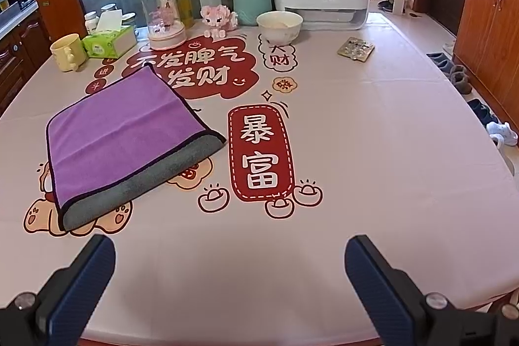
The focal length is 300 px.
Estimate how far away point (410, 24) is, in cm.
244.3
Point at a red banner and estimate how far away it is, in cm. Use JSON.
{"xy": [259, 152], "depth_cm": 47.6}
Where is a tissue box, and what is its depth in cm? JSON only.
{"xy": [104, 43], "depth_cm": 73.6}
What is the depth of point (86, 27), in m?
0.83
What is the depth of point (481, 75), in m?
1.54
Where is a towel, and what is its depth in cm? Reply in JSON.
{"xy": [125, 139], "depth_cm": 52.3}
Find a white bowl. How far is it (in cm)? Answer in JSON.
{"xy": [279, 27], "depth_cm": 65.6}
